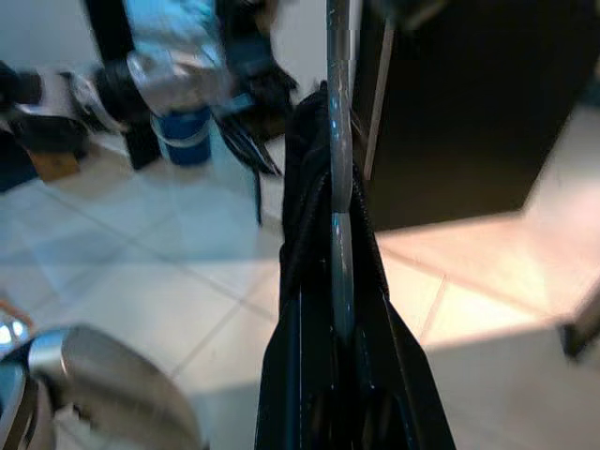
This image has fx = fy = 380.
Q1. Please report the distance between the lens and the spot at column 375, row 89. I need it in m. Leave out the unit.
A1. 0.937

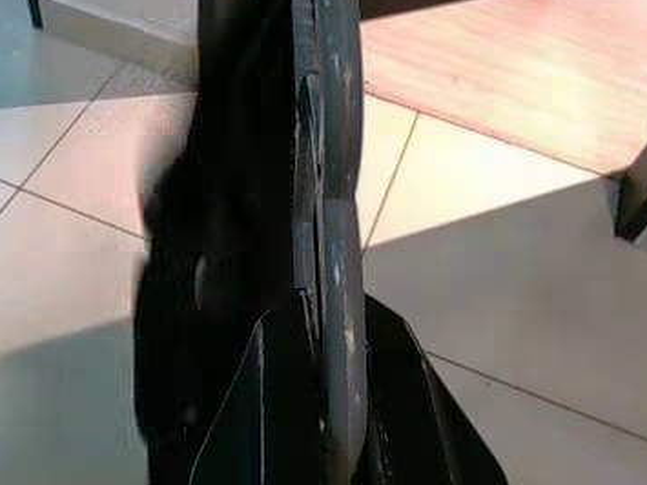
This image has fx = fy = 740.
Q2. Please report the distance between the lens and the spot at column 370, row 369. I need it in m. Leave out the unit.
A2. 0.078

